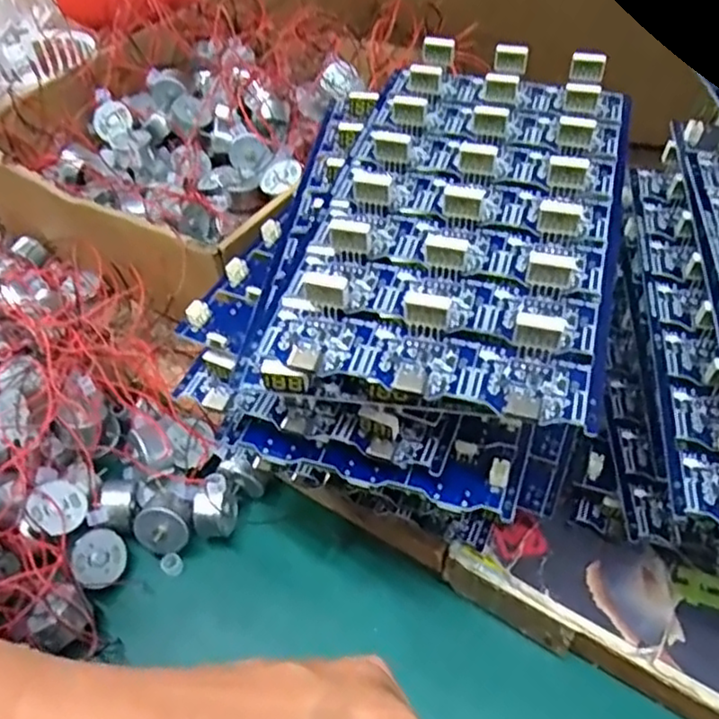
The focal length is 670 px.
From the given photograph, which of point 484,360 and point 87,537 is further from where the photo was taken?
point 87,537

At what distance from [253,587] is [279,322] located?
5.69 inches

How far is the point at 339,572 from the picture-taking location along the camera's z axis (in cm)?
29.0

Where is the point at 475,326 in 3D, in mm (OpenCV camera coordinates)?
(34, -9, 194)

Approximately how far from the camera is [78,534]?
0.916 feet

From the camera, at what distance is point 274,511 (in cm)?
30.7

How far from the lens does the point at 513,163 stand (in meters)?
0.241

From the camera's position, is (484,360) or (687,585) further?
(687,585)

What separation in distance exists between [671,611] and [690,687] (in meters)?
0.026

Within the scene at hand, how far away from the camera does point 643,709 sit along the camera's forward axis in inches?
9.32

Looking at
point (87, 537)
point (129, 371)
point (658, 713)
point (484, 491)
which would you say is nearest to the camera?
point (484, 491)

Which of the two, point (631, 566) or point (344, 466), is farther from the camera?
point (631, 566)

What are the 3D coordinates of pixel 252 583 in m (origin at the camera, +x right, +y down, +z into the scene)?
(-0.046, 0.097, 0.290)

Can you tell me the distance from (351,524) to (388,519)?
0.029 metres

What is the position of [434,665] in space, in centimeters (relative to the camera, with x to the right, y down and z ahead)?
(2.9, 11.9, 25.9)

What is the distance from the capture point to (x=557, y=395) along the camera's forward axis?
176 mm

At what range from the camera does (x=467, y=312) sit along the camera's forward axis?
19.7 centimetres

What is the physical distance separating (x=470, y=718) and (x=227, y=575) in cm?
11.6

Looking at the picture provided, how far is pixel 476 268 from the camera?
8.19 inches

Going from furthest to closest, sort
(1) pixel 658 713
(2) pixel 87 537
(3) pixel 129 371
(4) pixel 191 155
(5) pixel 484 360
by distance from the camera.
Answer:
(4) pixel 191 155 → (3) pixel 129 371 → (2) pixel 87 537 → (1) pixel 658 713 → (5) pixel 484 360

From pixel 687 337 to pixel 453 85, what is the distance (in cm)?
13.8

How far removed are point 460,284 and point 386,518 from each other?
0.114 metres

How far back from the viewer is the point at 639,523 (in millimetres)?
229
